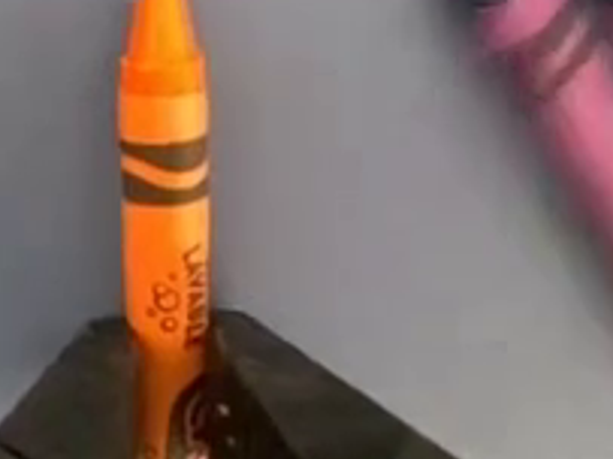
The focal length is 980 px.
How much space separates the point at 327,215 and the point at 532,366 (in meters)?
0.032

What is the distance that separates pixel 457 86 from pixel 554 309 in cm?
3.0

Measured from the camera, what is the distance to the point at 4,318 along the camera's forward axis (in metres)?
0.099

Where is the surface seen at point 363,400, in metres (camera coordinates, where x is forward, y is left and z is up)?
(0.085, -0.004, -0.014)

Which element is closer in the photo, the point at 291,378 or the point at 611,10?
the point at 291,378

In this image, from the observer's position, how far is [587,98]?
106 mm

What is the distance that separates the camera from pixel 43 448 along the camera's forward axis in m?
0.071

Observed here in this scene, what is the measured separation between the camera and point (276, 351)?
0.095 m

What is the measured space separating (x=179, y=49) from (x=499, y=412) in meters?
0.059

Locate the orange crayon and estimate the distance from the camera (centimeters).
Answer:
(161, 182), 9.4 centimeters

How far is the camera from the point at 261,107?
0.101 metres

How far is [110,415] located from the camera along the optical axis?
7.9 centimetres

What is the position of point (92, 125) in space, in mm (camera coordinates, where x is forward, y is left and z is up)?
(96, 21, 10)

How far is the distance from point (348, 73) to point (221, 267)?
2.4cm

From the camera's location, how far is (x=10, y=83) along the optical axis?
3.62 inches

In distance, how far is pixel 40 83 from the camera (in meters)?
0.093
